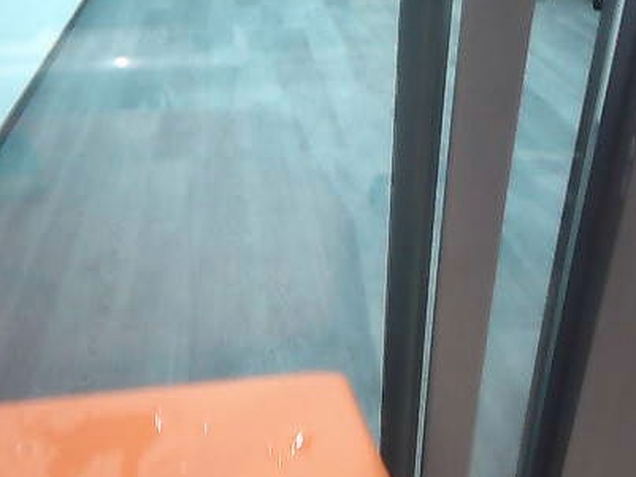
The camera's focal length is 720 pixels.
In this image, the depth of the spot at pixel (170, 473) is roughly 43.8 cm.
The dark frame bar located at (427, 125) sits 49.7 cm from the camera.
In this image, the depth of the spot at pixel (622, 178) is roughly 44.4 cm.
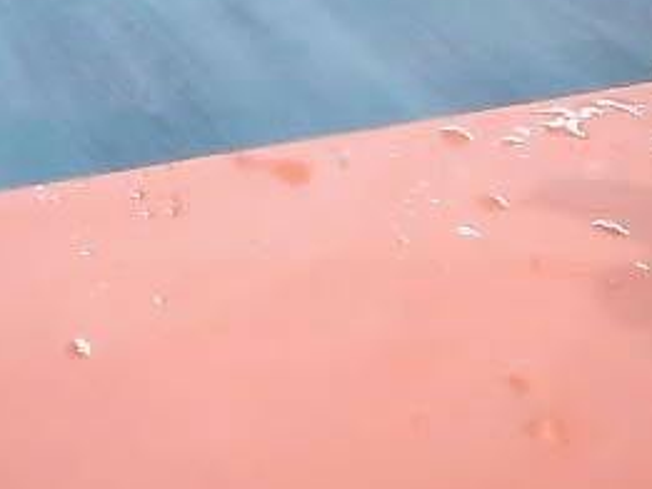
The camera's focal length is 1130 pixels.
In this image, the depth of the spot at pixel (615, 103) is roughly 59.1 cm.
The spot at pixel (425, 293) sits 44.0 cm from the camera.
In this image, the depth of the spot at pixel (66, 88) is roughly 203.8 cm.
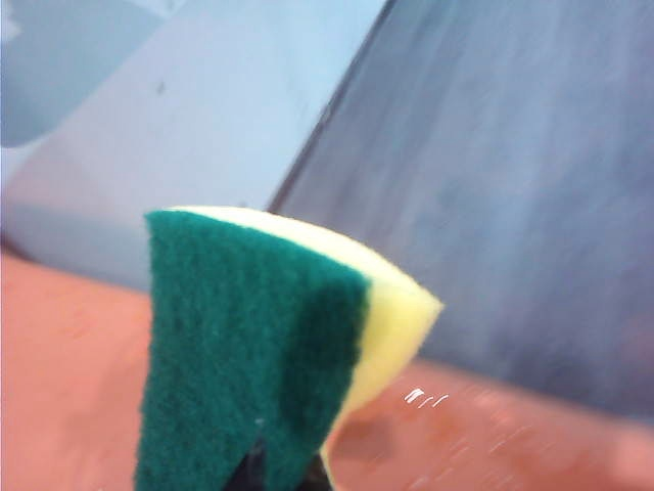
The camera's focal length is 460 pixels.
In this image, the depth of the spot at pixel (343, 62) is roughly 153.0 cm.
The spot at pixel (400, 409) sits 26.4 cm from the camera.
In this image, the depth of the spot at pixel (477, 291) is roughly 107.7 cm.
